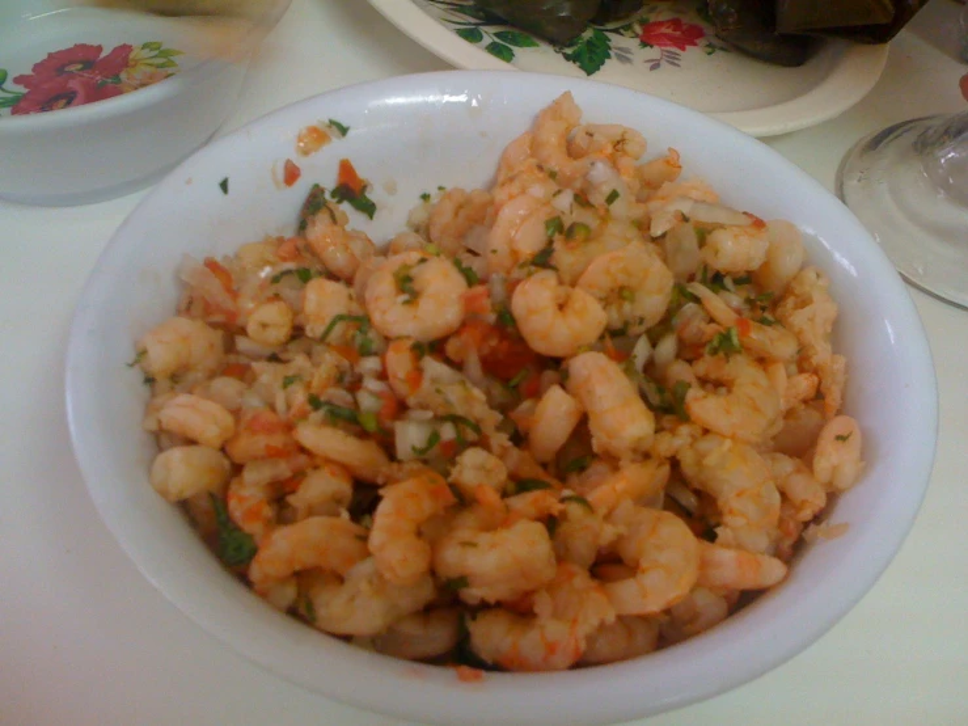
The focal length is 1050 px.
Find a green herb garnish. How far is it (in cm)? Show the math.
Location: (231, 537)
Endpoints: (211, 494), (244, 564)
Size in the image = sqrt((244 - 211)^2 + (564 - 494)^2) = 77 px
Real size: about 2.0 cm
Distance from the camera = focal length * real size / size in the image = 1050 * 2.0 / 77 = 27.3 cm
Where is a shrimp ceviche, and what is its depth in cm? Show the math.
Location: (507, 408)
Endpoints: (156, 434), (842, 382)
Size in the image = sqrt((842 - 156)^2 + (434 - 382)^2) = 688 px
Real size: about 19.4 cm
Distance from the camera = focal length * real size / size in the image = 1050 * 19.4 / 688 = 29.6 cm
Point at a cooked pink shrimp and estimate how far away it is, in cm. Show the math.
Location: (544, 628)
Endpoints: (480, 655), (605, 596)
Size in the image = sqrt((605 - 480)^2 + (655 - 596)^2) = 138 px
Real size: about 3.4 cm
Distance from the camera = focal length * real size / size in the image = 1050 * 3.4 / 138 = 25.9 cm
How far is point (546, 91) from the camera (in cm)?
36.6
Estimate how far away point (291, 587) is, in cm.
26.7
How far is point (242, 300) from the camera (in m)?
0.32
